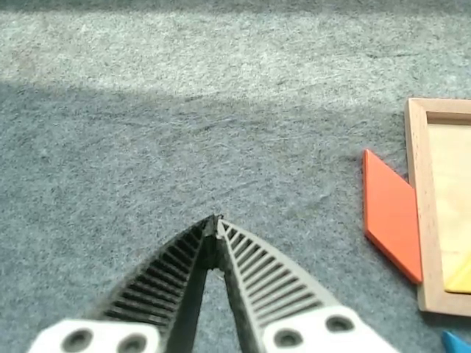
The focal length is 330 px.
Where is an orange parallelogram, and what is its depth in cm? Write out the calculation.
Location: (390, 213)
Endpoints: (364, 218), (416, 214)
Size in the image = sqrt((416 - 364)**2 + (218 - 214)**2) = 52 px
Actual size ~ 2.6 cm
Depth = focal length * actual size / size in the image = 330 * 2.6 / 52 = 16.5 cm
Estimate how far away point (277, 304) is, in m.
0.081
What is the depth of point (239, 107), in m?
0.219
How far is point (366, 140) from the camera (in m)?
0.201
